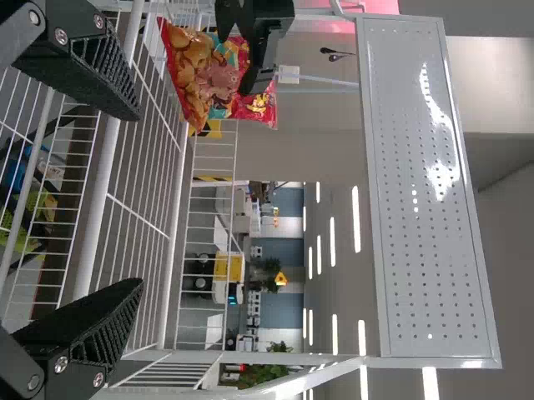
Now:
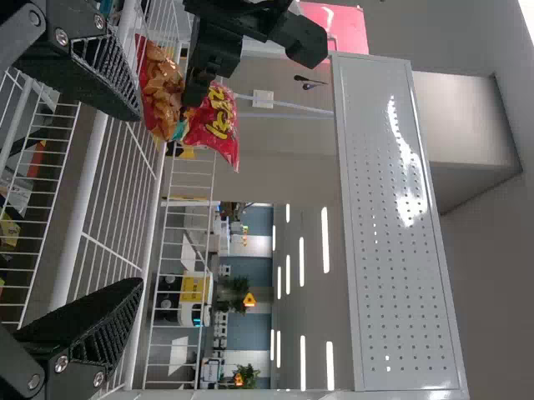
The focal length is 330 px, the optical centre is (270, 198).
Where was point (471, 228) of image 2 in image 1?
[513, 203]
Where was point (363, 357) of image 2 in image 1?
[389, 324]
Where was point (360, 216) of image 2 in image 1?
[387, 184]
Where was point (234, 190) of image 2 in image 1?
[262, 169]
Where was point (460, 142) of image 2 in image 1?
[501, 110]
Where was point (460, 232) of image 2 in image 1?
[500, 208]
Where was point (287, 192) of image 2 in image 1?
[314, 167]
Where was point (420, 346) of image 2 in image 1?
[449, 314]
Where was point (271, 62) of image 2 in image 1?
[298, 36]
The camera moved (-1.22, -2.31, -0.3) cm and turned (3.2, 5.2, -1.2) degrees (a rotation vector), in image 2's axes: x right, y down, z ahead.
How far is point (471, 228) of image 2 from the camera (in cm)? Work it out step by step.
In image 1: (513, 203)
Lens distortion: small
With the camera's turn undone = (513, 203) rotated by (-3.2, -5.2, 1.2) degrees = (470, 225)
Parallax in y = 225 − 228 = -3 px, too small to triangulate
Depth ≈ 234.3 cm
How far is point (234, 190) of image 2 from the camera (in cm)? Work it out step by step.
In image 1: (262, 169)
Lens distortion: small
With the camera's turn undone = (262, 169) rotated by (-3.2, -5.2, 1.2) degrees = (232, 187)
Parallax in y = 187 − 190 = -3 px, too small to triangulate
Depth ≈ 228.9 cm
